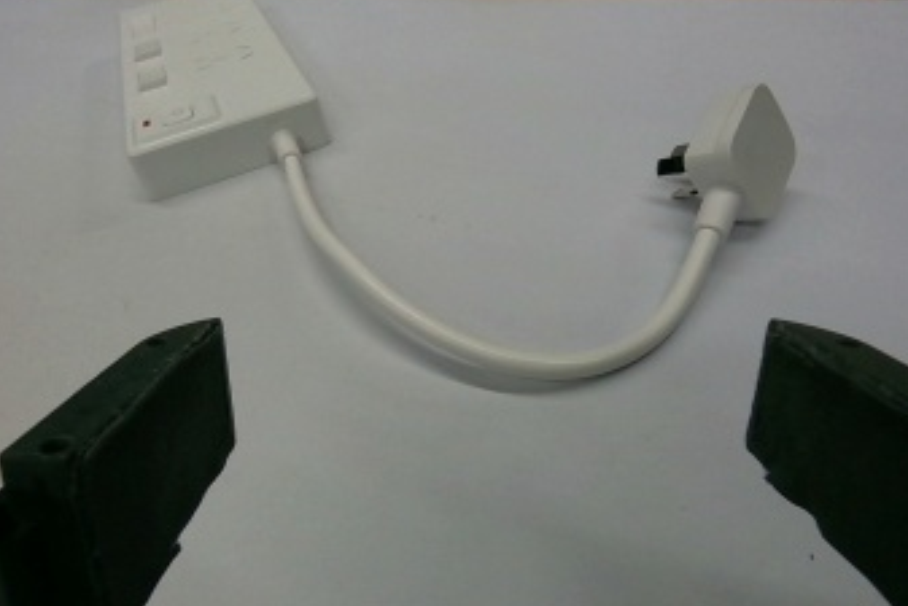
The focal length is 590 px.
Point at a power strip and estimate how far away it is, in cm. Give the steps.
Location: (216, 87)
Opposite edges: (125, 111), (289, 56)
Size in pixels = √((289 - 125)² + (111 - 56)²) = 173 px
Actual size ≈ 8.3 cm
Depth = focal length · actual size / size in pixels = 590 · 8.3 / 173 = 28.3 cm
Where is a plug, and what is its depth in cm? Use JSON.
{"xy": [736, 160], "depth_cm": 18.3}
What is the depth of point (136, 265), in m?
0.23
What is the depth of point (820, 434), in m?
0.08
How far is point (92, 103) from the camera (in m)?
0.35
